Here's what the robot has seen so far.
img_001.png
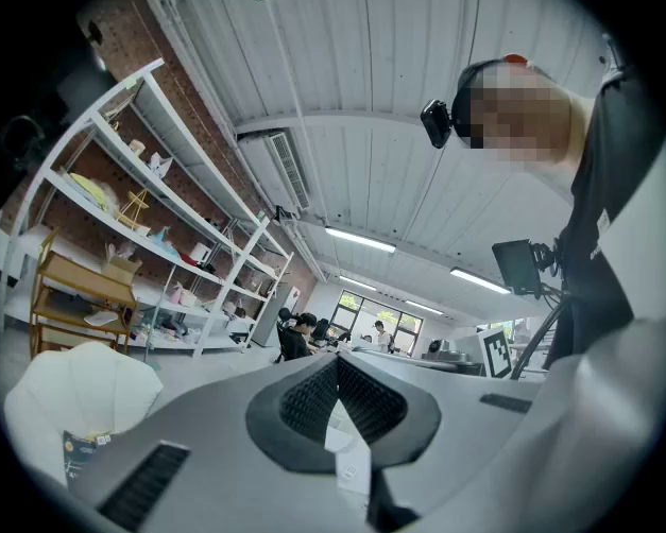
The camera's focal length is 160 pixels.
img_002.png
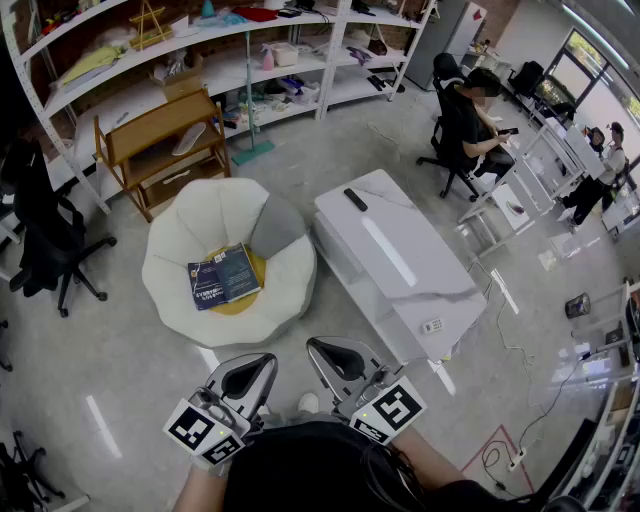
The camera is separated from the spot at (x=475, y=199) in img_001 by 145 cm.
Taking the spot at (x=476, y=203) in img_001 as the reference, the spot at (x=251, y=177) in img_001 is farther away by 59 cm.
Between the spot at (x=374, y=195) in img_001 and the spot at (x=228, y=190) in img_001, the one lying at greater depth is the spot at (x=374, y=195) in img_001.
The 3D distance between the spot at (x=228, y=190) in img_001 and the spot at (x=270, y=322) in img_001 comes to 277 cm.
